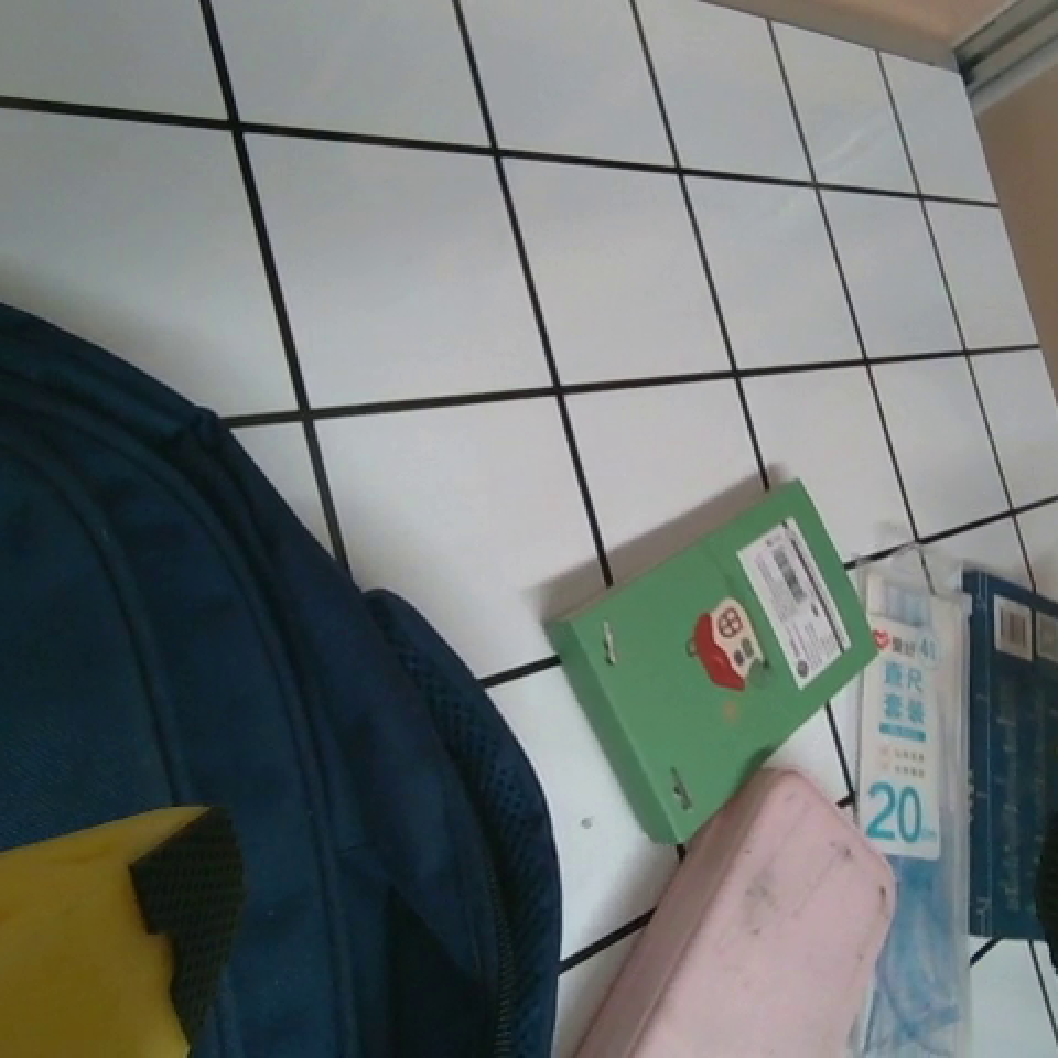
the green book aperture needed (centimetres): 8.9
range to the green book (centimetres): 33.9
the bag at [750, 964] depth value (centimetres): 30.8
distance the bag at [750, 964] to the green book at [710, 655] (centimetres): 11.1
